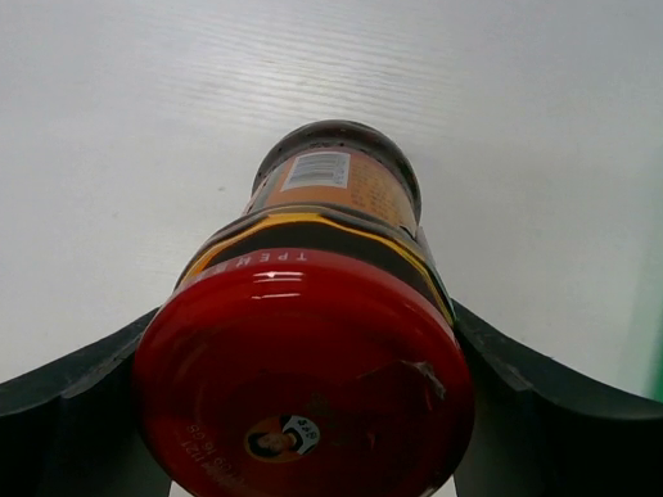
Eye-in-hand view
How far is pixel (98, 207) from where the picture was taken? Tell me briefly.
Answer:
The camera sees pixel (98, 207) at a depth of 33.6 centimeters.
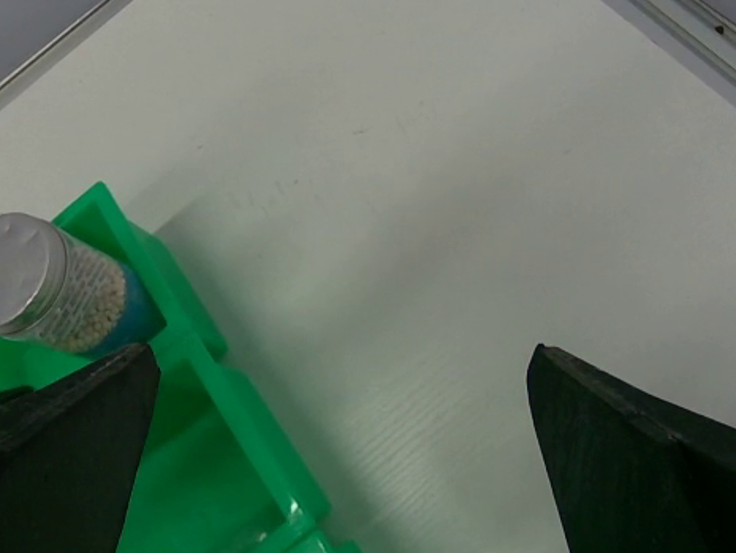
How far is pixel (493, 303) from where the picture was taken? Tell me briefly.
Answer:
The camera sees pixel (493, 303) at a depth of 37.7 centimeters.
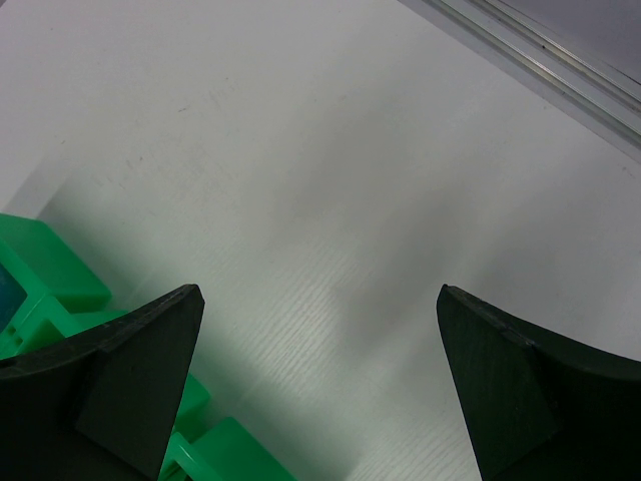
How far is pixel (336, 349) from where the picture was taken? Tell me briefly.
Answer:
The camera sees pixel (336, 349) at a depth of 28.5 centimeters.
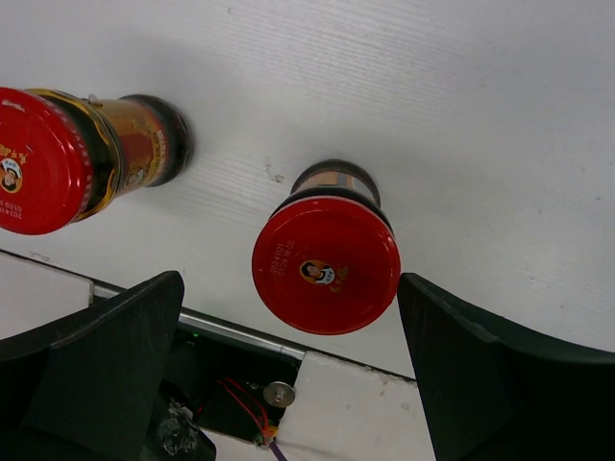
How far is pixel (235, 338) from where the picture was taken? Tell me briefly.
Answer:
The camera sees pixel (235, 338) at a depth of 34.0 centimeters.
